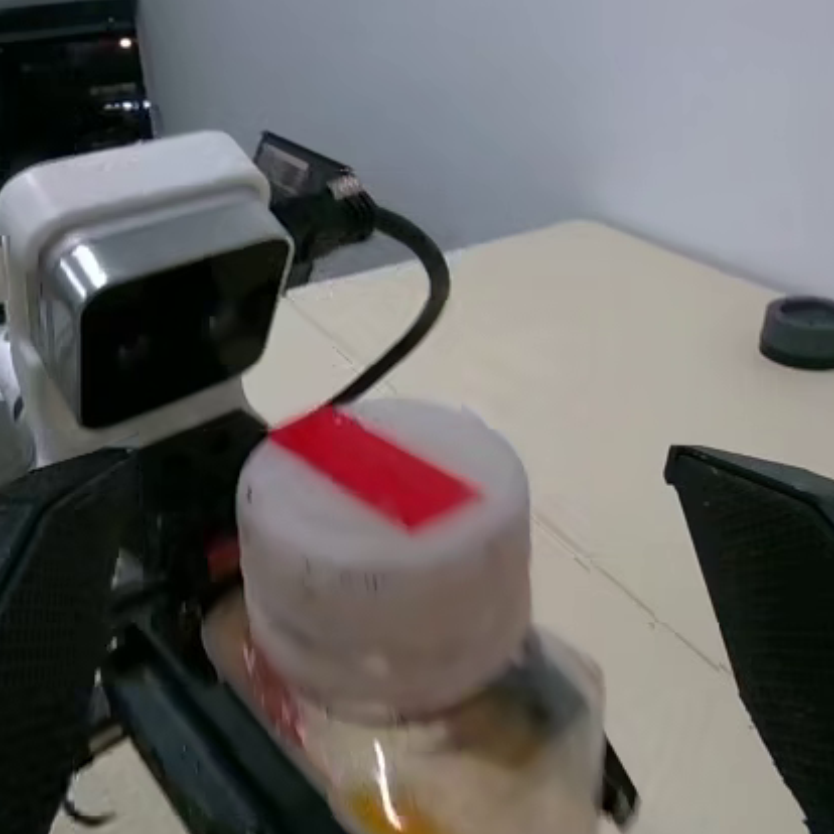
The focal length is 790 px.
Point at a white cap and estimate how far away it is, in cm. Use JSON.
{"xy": [375, 613], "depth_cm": 9.7}
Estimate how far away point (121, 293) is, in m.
0.126
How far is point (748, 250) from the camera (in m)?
0.755
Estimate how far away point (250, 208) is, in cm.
14.0
